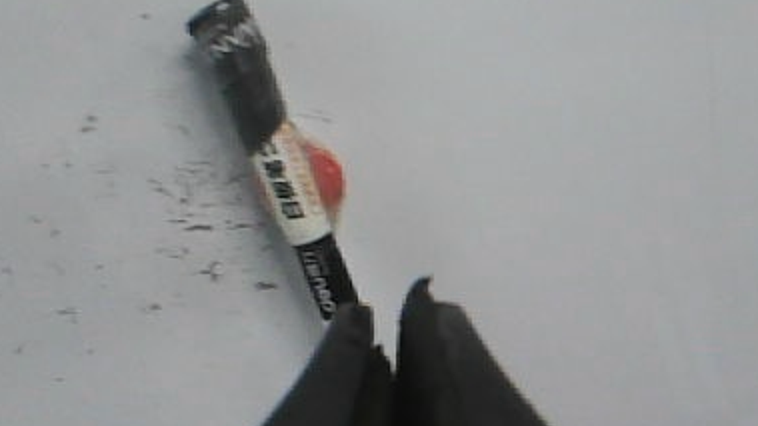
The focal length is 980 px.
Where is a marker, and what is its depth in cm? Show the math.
Location: (227, 31)
Opposite edges: (254, 168), (309, 143)
Span in pixels = √((309 − 254)² + (168 − 143)²) = 60 px
Actual span ≈ 2.0 cm
Distance = focal length × actual span / span in pixels = 980 × 2.0 / 60 = 32.7 cm
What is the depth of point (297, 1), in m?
0.332
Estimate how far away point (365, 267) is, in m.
0.353
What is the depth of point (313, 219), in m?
0.320
